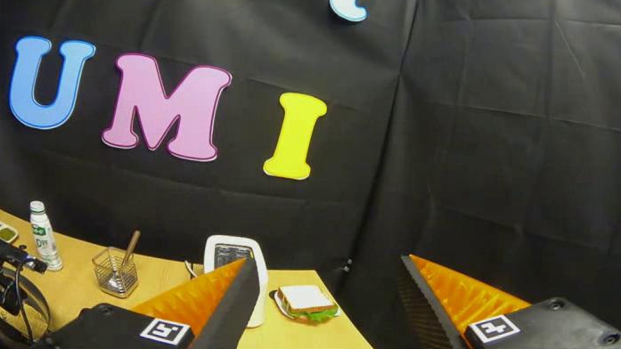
Locate a sandwich with one point.
Answer:
(306, 299)
Estimate the camera's range to the surface at (296, 214). Give it in mm. Say it as you would aloud.
Answer:
one thousand thirty-three millimetres
